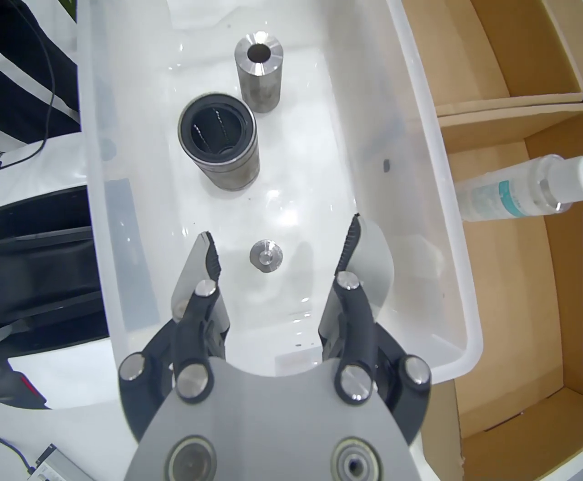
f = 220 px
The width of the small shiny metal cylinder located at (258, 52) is 35 mm.
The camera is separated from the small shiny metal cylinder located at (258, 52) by 167 mm.
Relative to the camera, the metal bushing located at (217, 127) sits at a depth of 162 mm.
